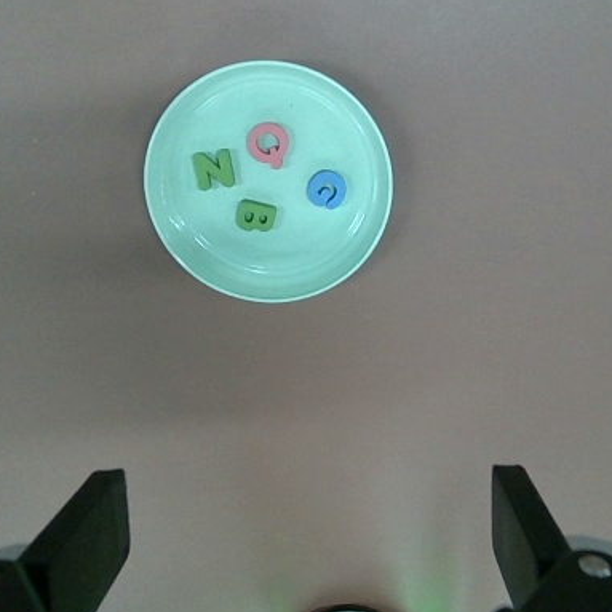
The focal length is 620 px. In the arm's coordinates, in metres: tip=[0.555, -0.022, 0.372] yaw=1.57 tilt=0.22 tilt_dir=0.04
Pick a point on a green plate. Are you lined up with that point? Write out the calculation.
Green plate: at (269, 181)
Where the gripper would land: (328, 179)
Gap right in the image ≈ -0.050 m
Gap up in the image ≈ -0.002 m
Image right, in the arm's axes = (cos(yaw), sin(yaw)) = (cos(1.57), sin(1.57)) = (0.001, 1.000)
Image up, in the arm's axes = (-sin(yaw), cos(yaw)) = (-1.000, 0.001)
Move = gap right × image right + gap up × image up = -0.050 × (0.001, 1.000) + (-0.002) × (-1.000, 0.001) = (0.002, -0.050) m
New position = tip + move = (0.555, -0.022) + (0.002, -0.050) = (0.557, -0.072) m
Length of the move = √(0.002² + (-0.050)²) = 0.050 m
Lined up (within 0.02 m)? 0.050 ≥ 0.02, so no
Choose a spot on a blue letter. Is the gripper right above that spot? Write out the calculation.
Blue letter: at (329, 190)
Where the gripper would land: (328, 179)
Gap right in the image ≈ 0.001 m
Gap up in the image ≈ -0.010 m
Image right, in the arm's axes = (cos(yaw), sin(yaw)) = (cos(1.57), sin(1.57)) = (0.001, 1.000)
Image up, in the arm's axes = (-sin(yaw), cos(yaw)) = (-1.000, 0.001)
Move = gap right × image right + gap up × image up = 0.001 × (0.001, 1.000) + (-0.010) × (-1.000, 0.001) = (0.010, 0.001) m
New position = tip + move = (0.555, -0.022) + (0.010, 0.001) = (0.565, -0.021) m
Length of the move = √(0.010² + 0.001²) = 0.010 m
Lined up (within 0.02 m)? 0.010 < 0.02, so yes
